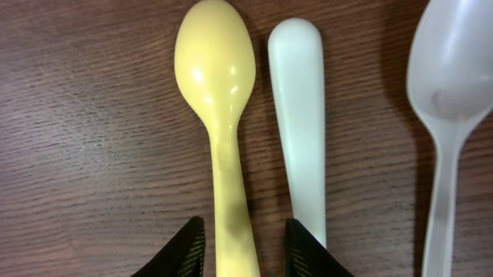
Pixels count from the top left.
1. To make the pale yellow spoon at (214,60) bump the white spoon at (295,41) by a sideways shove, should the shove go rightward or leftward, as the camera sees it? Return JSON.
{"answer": "rightward"}
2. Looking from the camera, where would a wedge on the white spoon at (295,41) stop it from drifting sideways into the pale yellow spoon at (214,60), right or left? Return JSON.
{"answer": "left"}
